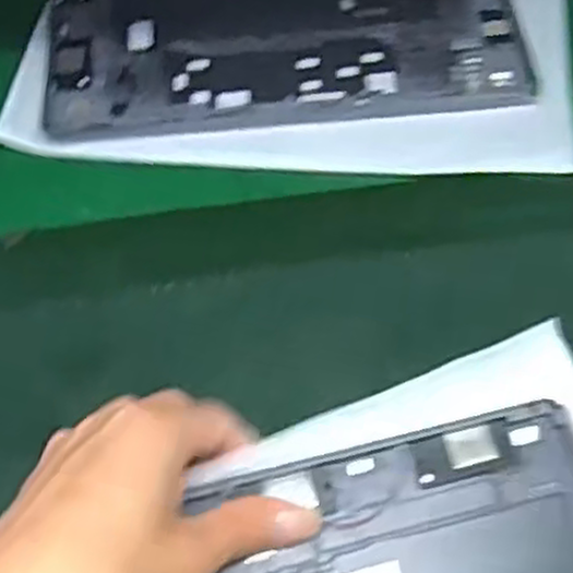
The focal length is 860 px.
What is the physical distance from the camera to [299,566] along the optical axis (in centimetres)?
30.6

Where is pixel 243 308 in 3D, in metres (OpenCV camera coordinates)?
(-0.019, 0.010, 0.381)

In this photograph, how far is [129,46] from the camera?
0.471 m

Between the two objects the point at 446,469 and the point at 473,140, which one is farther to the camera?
the point at 473,140

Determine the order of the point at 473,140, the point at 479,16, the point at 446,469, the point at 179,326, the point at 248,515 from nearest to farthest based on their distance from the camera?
the point at 248,515 < the point at 446,469 < the point at 179,326 < the point at 473,140 < the point at 479,16

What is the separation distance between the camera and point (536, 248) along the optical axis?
38.8cm

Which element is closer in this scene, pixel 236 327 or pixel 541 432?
pixel 541 432

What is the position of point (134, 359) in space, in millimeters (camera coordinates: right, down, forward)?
(-65, 31, 368)

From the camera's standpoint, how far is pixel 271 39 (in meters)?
0.472

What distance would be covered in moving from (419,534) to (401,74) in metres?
0.247

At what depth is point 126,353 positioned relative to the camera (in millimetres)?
368

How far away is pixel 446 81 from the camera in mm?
449

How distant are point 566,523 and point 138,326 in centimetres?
19.2

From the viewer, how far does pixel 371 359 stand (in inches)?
15.10

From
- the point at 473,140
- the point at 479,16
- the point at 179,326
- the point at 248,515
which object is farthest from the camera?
the point at 479,16

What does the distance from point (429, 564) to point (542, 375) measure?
0.087 metres

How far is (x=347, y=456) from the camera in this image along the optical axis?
0.322 m

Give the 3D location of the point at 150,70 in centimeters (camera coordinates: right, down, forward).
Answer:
(-7.2, -11.5, 46.1)

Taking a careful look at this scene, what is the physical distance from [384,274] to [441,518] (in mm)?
120

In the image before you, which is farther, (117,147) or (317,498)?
(117,147)

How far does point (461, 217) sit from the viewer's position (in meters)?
0.395

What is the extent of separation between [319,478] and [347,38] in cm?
25.7

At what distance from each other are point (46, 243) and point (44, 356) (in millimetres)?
58
